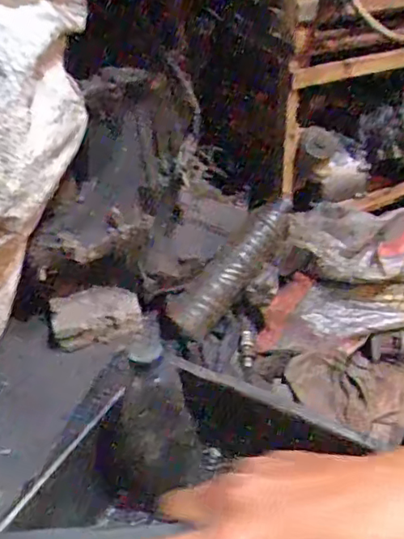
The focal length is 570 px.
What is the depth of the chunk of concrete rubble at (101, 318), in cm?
112.2
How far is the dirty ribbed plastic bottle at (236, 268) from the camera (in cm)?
107.9
